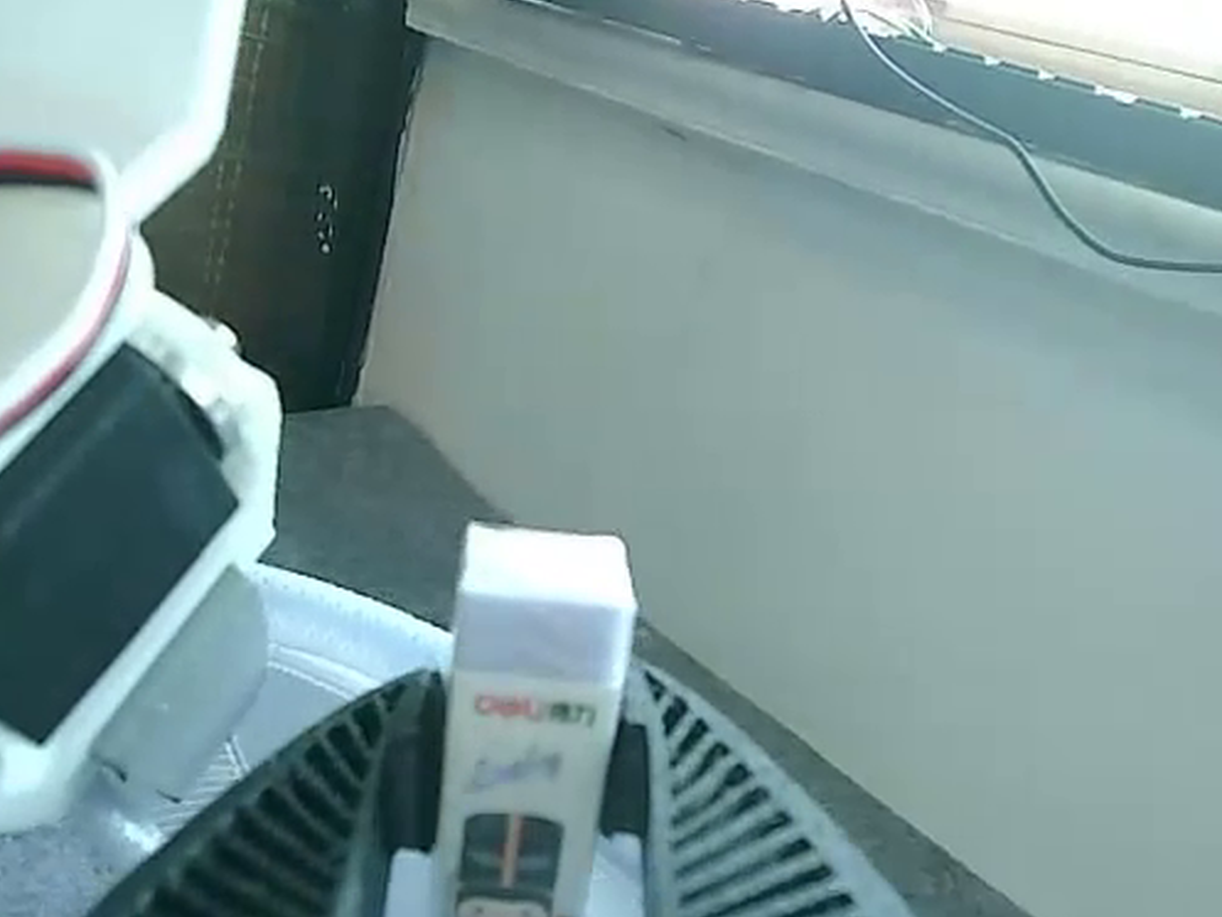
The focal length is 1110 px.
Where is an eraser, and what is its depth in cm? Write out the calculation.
Location: (532, 795)
Edge pixels: (445, 751), (605, 765)
Span in the image = √((605 - 445)² + (765 - 751)²) = 161 px
True span ≈ 1.6 cm
Distance = focal length × true span / span in the image = 1110 × 1.6 / 161 = 11.0 cm
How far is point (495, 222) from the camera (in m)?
0.621
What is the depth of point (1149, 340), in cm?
37.8
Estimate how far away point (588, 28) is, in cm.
52.2
